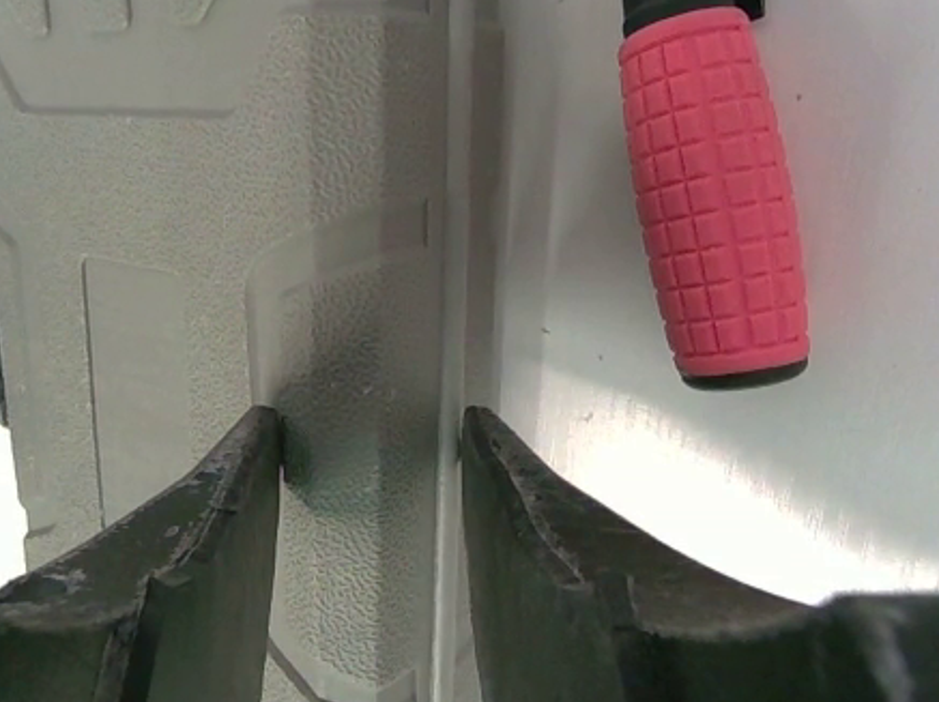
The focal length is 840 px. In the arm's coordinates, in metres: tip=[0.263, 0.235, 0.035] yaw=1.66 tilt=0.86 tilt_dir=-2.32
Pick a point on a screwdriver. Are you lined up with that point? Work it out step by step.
Screwdriver: at (712, 177)
Where the gripper would land if lowered vertically: (374, 420)
Error right in the picture: about 0.049 m
Error up in the picture: about 0.046 m
Picture right, in the arm's axes = (cos(yaw), sin(yaw)) = (cos(1.66), sin(1.66)) = (-0.089, 0.996)
Picture up, in the arm's axes = (-sin(yaw), cos(yaw)) = (-0.996, -0.089)
Move = error right * picture right + error up * picture up = 0.049 * (-0.089, 0.996) + 0.046 * (-0.996, -0.089) = (-0.050, 0.045) m
New position = tip + move = (0.263, 0.235) + (-0.050, 0.045) = (0.213, 0.280) m
Distance to move = sqrt((-0.050)^2 + 0.045^2) = 0.067 m
Lined up (within 0.02 m)? 0.067 >= 0.02, so no
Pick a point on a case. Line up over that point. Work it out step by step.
Case: at (207, 134)
Where the gripper would land if lowered vertically: (374, 420)
Error right in the picture: about -0.031 m
Error up in the picture: about 0.049 m
Picture right, in the arm's axes = (cos(yaw), sin(yaw)) = (cos(1.66), sin(1.66)) = (-0.089, 0.996)
Picture up, in the arm's axes = (-sin(yaw), cos(yaw)) = (-0.996, -0.089)
Move = error right * picture right + error up * picture up = -0.031 * (-0.089, 0.996) + 0.049 * (-0.996, -0.089) = (-0.046, -0.035) m
New position = tip + move = (0.263, 0.235) + (-0.046, -0.035) = (0.217, 0.200) m
Distance to move = sqrt((-0.046)^2 + (-0.035)^2) = 0.058 m
Lined up to begin with (within 0.02 m)? 0.058 >= 0.02, so no
